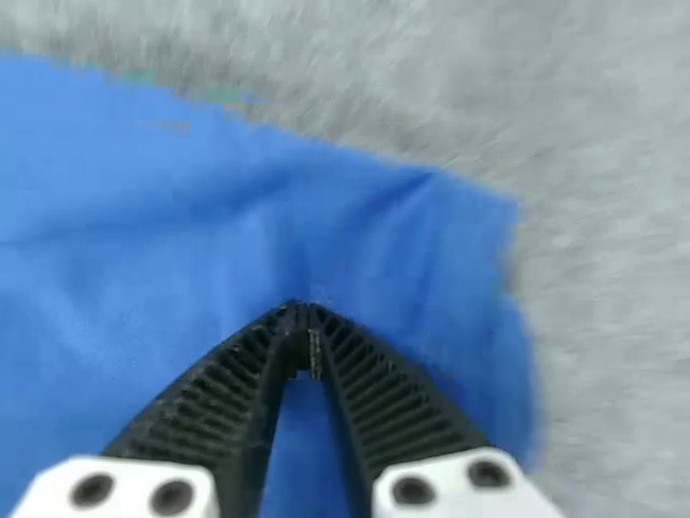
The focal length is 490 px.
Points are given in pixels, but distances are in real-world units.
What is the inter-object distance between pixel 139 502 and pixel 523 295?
0.15 meters

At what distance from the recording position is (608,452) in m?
0.20

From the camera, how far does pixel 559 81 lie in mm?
186

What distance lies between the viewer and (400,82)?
0.17 metres

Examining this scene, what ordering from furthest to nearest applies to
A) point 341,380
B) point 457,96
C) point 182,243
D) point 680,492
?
1. point 680,492
2. point 457,96
3. point 182,243
4. point 341,380

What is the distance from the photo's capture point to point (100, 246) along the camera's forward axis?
0.473ft

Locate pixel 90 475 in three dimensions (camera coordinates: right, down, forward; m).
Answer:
(-0.038, 0.034, 0.075)

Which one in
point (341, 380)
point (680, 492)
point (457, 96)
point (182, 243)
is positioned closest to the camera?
point (341, 380)

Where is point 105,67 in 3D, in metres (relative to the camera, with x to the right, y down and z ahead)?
(-0.073, -0.058, 0.155)

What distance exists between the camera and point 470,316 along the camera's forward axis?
0.17 meters

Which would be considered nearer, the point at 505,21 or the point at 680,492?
the point at 505,21

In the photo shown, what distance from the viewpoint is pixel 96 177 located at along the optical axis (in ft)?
0.47

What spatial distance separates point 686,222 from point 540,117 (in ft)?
0.26

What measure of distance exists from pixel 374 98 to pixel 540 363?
0.12 m

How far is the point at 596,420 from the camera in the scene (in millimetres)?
198

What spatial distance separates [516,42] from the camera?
0.596 ft

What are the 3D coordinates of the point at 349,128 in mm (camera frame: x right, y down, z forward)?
(4, -43, 171)

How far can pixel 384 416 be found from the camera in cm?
9.4

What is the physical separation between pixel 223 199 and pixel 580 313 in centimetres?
14.4

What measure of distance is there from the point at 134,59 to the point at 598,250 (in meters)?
0.18

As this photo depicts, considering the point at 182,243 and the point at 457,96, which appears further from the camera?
the point at 457,96

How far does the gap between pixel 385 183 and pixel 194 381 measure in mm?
88

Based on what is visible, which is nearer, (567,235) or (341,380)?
(341,380)
